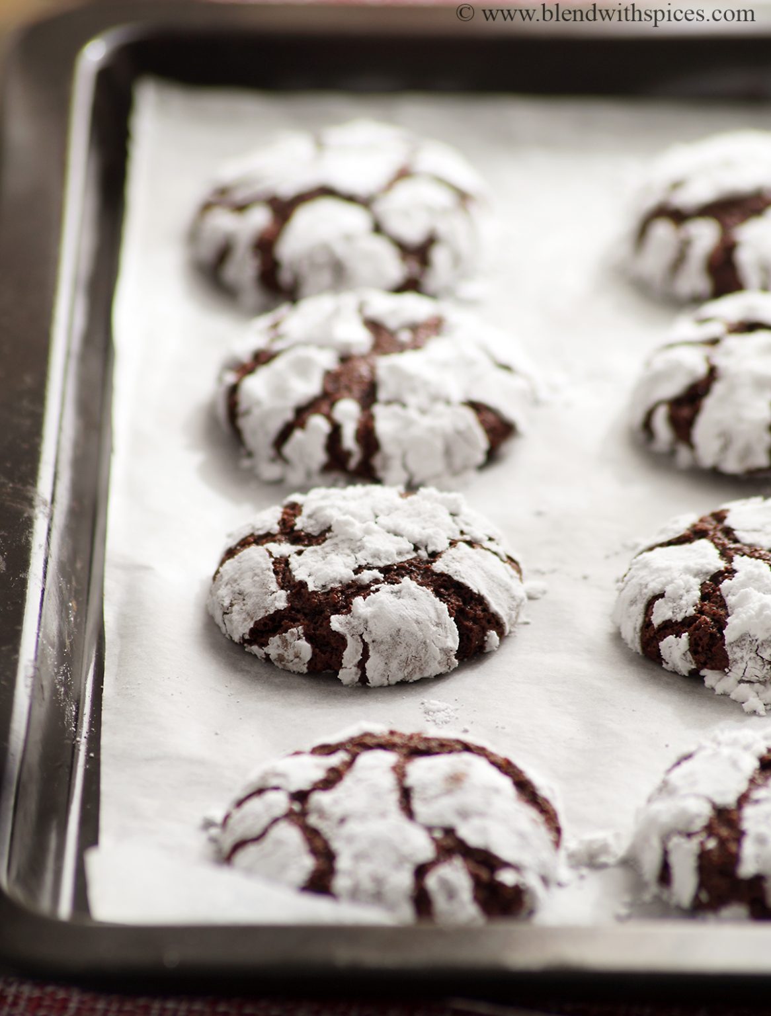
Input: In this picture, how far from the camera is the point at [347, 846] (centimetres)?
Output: 28.0 centimetres.
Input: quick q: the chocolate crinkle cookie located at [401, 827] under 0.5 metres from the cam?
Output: Yes.
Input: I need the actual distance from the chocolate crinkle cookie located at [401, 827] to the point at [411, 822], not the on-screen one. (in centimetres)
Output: 0.2 centimetres.
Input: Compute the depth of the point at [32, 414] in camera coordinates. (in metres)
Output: 0.352 metres.
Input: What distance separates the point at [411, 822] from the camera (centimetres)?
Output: 28.3 centimetres.
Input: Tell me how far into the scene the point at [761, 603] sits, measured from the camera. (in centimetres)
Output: 32.2 centimetres.
